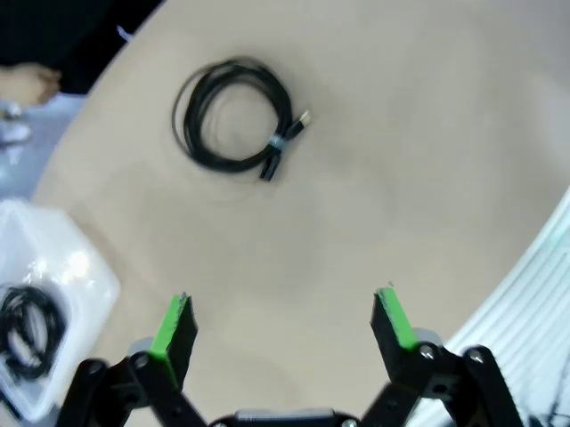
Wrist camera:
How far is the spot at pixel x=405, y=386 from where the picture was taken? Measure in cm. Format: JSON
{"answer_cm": 7.9}
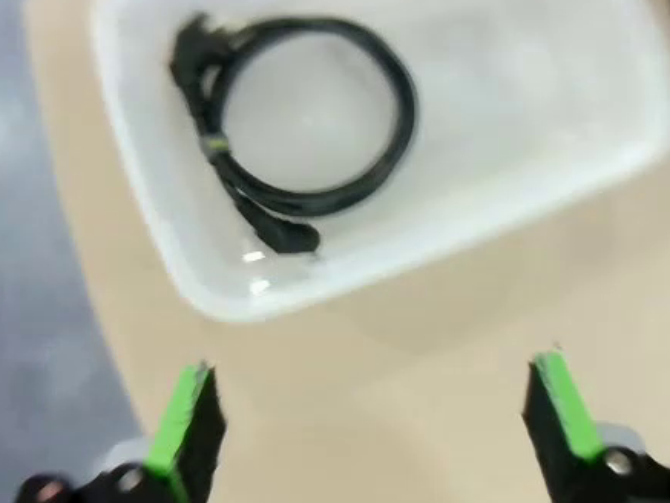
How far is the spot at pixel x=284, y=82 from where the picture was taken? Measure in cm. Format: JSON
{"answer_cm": 37.8}
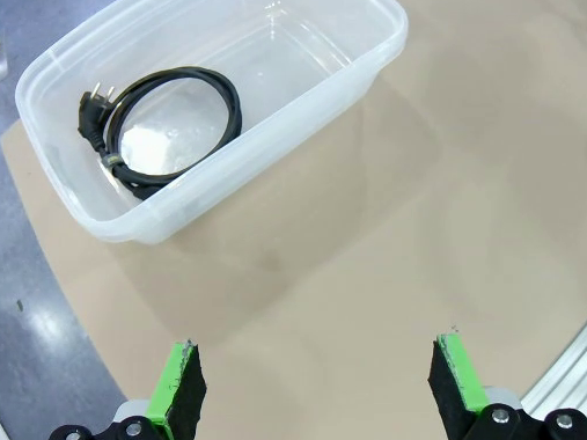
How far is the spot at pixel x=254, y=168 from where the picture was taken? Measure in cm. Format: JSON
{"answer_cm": 38.8}
